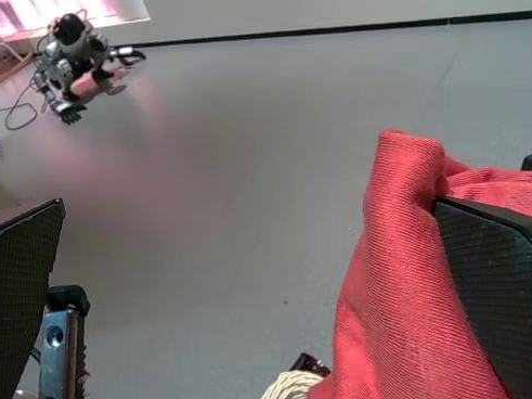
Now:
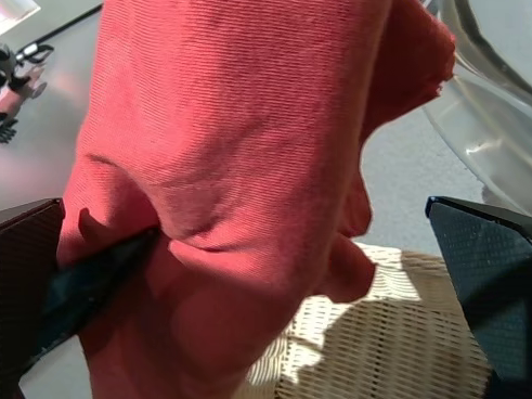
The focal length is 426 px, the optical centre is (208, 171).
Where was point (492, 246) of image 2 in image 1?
on the gripper
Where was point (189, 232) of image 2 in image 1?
out of view
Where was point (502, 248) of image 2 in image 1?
on the gripper
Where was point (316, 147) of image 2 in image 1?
out of view
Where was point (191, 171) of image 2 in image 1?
out of view
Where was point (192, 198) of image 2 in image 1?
out of view
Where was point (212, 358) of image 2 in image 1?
out of view
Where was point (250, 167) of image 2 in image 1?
out of view
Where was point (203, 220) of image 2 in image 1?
out of view
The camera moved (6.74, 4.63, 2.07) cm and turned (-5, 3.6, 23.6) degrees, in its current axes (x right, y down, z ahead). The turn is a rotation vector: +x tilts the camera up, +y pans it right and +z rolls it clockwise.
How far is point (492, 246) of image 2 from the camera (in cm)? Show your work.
Same point in image 1: it moves with the camera, so can't triangulate
Depth ≈ 8.2 cm
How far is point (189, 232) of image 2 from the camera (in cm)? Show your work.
Same point in image 1: out of view, so can't triangulate
Depth ≈ 9.2 cm
